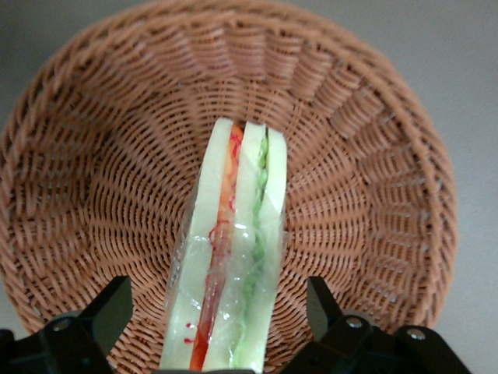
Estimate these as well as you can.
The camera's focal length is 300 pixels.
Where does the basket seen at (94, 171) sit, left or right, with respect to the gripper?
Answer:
left
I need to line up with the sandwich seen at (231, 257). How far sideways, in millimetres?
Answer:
2 millimetres to the right
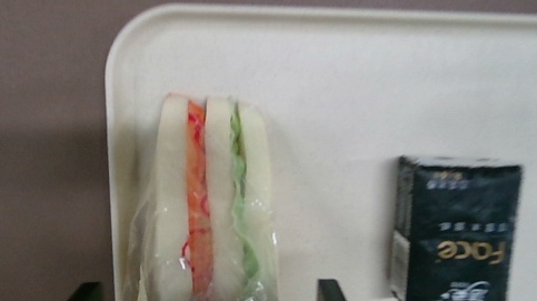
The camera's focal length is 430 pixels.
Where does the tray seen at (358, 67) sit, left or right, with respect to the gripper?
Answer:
right
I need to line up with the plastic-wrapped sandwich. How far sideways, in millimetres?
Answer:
11 millimetres to the left
